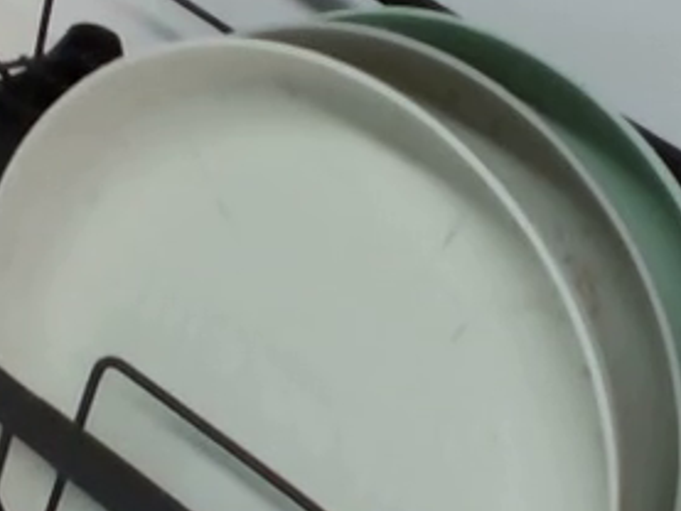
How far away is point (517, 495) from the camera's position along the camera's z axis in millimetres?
327

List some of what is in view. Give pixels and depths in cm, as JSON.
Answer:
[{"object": "plate", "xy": [279, 386], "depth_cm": 35.8}]

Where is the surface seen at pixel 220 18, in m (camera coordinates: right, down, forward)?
(-0.053, -0.103, 0.674)

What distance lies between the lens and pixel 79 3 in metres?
0.703

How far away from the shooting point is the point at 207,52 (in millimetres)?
338

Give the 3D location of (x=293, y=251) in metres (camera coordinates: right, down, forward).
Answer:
(-0.011, -0.001, 0.349)

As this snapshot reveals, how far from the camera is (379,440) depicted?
0.344 metres

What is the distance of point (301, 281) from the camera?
349 mm

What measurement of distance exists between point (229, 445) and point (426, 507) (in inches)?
2.09

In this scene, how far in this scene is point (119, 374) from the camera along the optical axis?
1.266 ft

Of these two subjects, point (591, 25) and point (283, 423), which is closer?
point (283, 423)

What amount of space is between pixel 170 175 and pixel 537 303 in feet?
0.325

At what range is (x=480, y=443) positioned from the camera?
331mm

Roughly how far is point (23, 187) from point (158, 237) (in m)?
0.037

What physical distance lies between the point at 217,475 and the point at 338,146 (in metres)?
0.095

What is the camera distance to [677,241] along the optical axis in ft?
1.114

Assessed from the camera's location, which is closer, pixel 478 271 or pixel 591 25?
pixel 478 271
